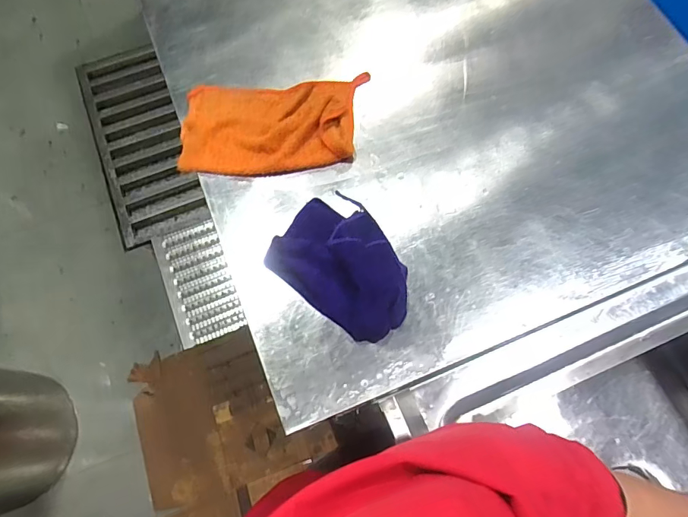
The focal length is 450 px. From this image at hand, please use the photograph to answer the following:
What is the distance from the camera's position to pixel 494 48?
724mm

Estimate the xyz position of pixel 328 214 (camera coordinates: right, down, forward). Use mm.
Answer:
(-22, -61, 616)

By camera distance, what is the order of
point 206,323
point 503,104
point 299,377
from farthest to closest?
point 206,323, point 503,104, point 299,377

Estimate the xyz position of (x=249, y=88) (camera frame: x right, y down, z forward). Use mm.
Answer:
(-145, -261, 685)

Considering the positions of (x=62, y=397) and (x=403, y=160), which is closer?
(x=403, y=160)

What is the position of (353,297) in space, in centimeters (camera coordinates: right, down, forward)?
(1.2, 4.8, 54.8)

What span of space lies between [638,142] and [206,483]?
125.5 cm

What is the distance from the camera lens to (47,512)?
1.182 metres

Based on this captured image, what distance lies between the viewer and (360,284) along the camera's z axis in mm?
545

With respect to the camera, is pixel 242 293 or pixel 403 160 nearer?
pixel 242 293

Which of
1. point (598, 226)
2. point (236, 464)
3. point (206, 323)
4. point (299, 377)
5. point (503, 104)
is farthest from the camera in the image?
point (206, 323)

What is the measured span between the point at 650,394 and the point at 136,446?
4.138ft

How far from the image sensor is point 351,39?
714mm

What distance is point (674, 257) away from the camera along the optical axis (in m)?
0.595

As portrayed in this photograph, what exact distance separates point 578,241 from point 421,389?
30.0 cm

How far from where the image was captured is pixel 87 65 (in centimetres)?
162.7

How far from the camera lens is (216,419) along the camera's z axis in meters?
1.257

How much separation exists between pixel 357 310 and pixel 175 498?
3.211 ft

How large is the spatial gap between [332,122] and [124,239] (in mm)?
1049

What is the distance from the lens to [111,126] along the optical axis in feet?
5.267

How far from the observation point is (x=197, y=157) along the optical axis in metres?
0.640

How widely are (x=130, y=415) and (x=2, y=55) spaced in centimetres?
143.0

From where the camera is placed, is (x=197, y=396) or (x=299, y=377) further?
(x=197, y=396)
